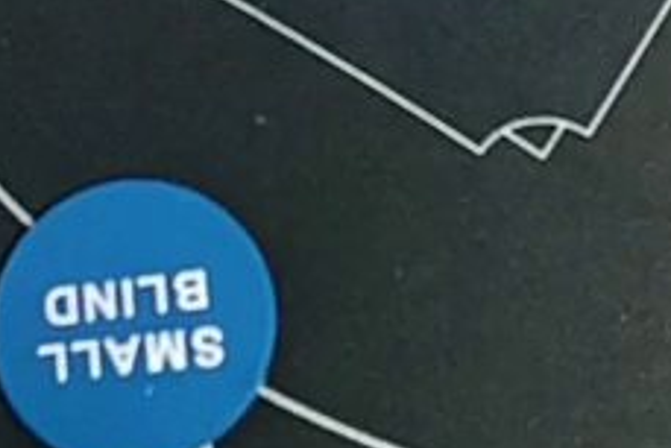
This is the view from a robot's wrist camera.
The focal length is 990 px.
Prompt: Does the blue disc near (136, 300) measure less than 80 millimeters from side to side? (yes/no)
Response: yes

